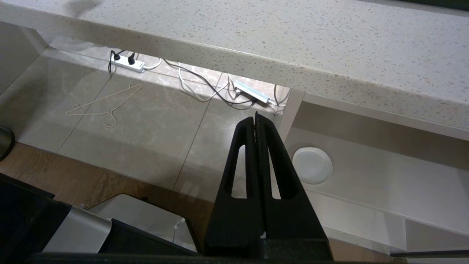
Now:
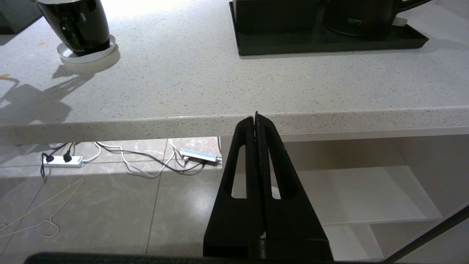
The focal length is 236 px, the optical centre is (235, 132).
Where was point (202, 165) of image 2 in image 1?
[251, 103]
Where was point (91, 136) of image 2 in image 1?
[157, 52]
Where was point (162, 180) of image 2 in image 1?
[211, 106]
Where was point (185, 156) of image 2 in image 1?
[238, 89]
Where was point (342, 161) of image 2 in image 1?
[407, 148]
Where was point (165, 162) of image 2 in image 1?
[216, 90]
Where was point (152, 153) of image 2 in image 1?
[207, 77]
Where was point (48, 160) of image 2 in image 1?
[115, 58]
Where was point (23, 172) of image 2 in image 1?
[94, 63]
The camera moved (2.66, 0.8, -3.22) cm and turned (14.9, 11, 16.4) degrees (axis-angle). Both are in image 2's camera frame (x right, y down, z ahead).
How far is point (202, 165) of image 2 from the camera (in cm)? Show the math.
Same point in image 1: (251, 103)
Lens distortion: small
Without the rotation = (251, 103) rotated by (-14.9, -11, -16.4) degrees = (206, 167)
Shift in x = 206 - 202 = 4 px, too small to triangulate
Depth by eye: about 136.1 cm
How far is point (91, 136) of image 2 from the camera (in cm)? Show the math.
Same point in image 1: (157, 52)
Lens distortion: small
Without the rotation = (157, 52) rotated by (-14.9, -11, -16.4) degrees = (95, 144)
Shift in y = 144 - 136 = 8 px, too small to triangulate
Depth by eye: about 30.8 cm
